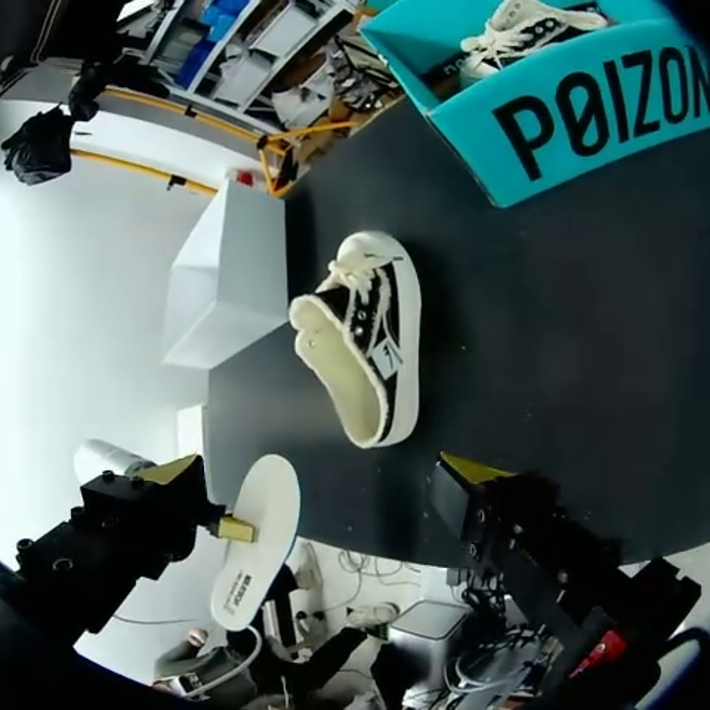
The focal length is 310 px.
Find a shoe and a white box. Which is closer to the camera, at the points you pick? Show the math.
Shoe: pixel (364, 348), depth ≈ 29.5 cm
White box: pixel (232, 272), depth ≈ 49.3 cm
Compare the depths: 29.5 < 49.3
Closer: shoe
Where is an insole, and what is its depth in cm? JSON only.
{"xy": [253, 555], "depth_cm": 28.9}
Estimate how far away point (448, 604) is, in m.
0.757
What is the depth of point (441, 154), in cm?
33.2
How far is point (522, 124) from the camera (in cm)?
16.0
